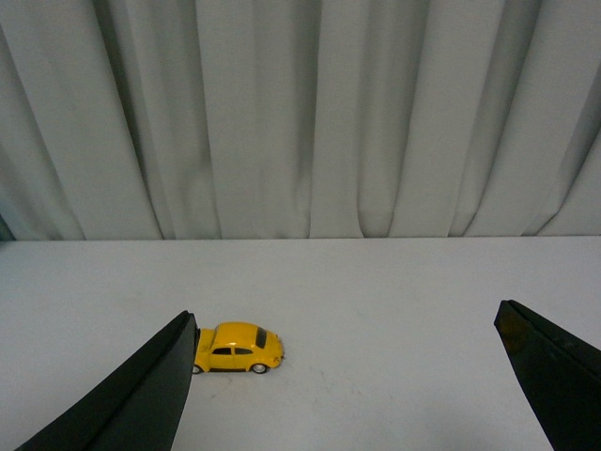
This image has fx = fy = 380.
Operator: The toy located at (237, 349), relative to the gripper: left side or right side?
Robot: left
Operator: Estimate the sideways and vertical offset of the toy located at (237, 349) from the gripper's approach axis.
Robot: 2.9 inches to the left, 8.9 inches down.
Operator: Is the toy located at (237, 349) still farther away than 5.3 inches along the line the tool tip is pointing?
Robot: Yes.
